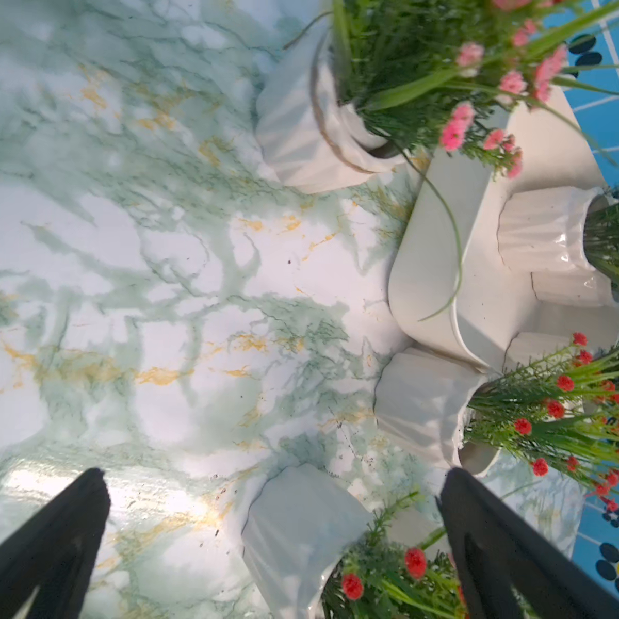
Prompt: Should the gripper go up or down in the frame to retreat from the potted gypsophila located at [401, 74]?
Response: down

Prompt: Is the robot hand farther left than the potted gypsophila located at [401, 74]? Return a boolean.
Response: true

Prompt: Suppose the gripper slides to the right. Is it moving toward the pot located at [315, 140]? Return a boolean.
Response: true

